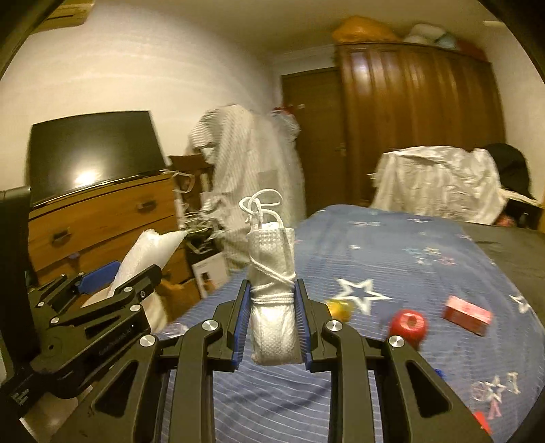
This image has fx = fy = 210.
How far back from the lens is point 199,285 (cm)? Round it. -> Depth: 109 centimetres.
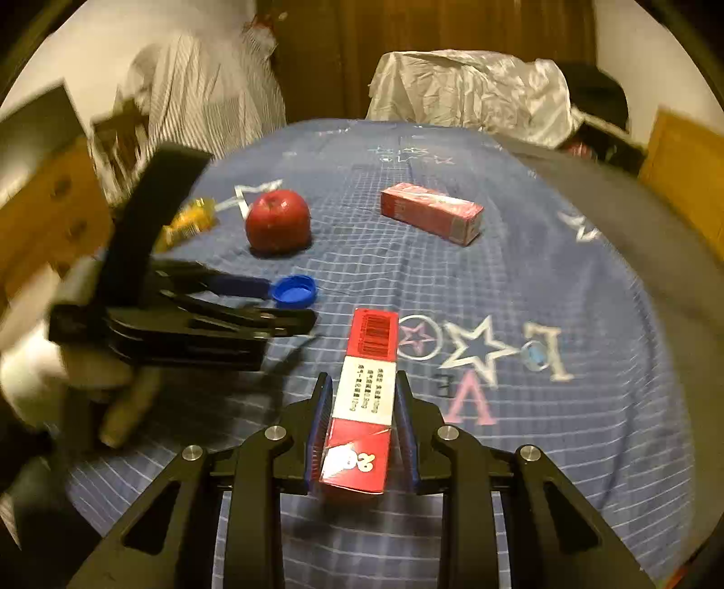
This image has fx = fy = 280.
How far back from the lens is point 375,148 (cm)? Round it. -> Depth: 59 centimetres.
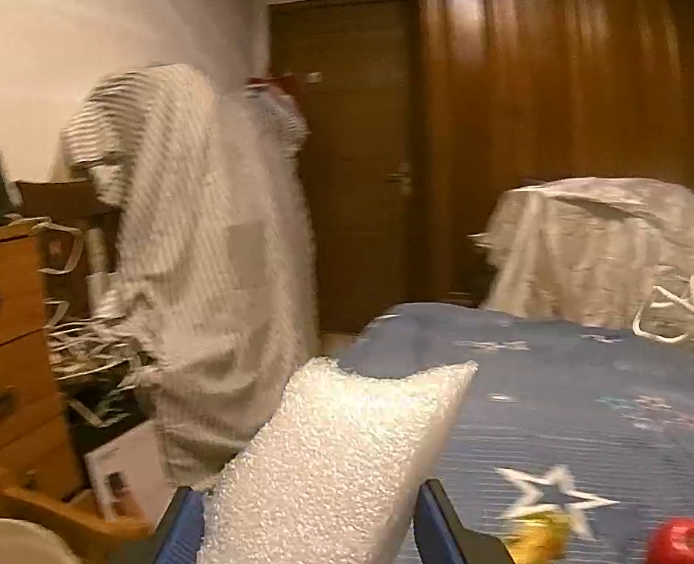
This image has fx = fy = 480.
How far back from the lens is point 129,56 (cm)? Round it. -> Depth: 153 centimetres.
